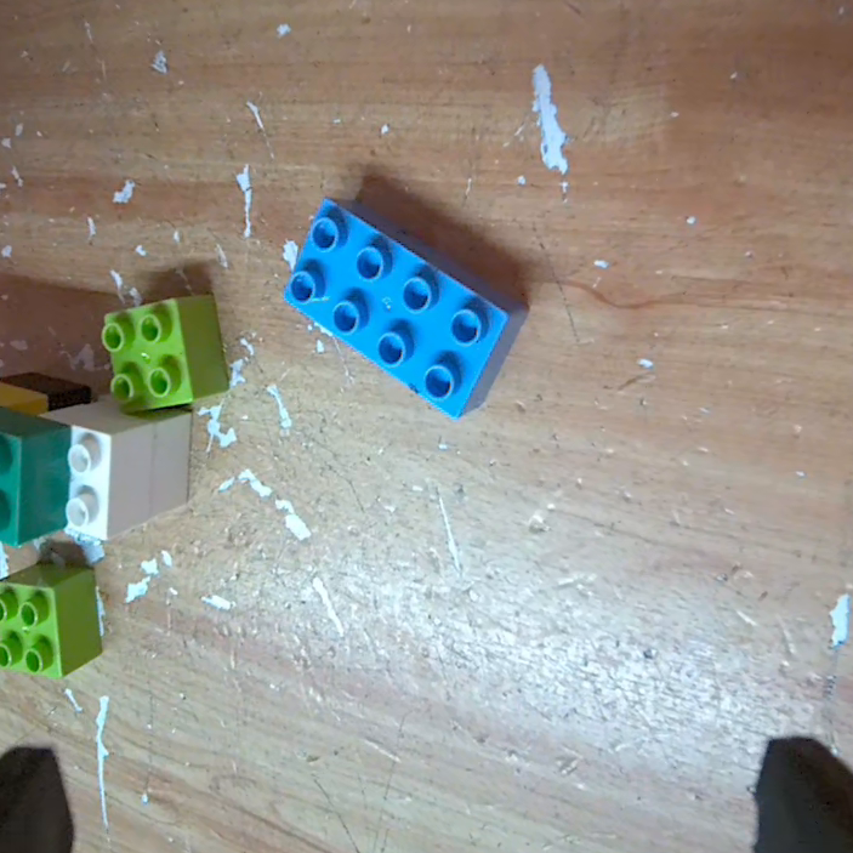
The estimated depth of the blue brick at pixel x=430, y=327 from the camera is 22.2 cm.
The estimated depth of the lime brick at pixel x=41, y=609 from the camera is 29.3 cm.
The physical width of the blue brick at pixel x=430, y=327 comes out to 3.0 cm.
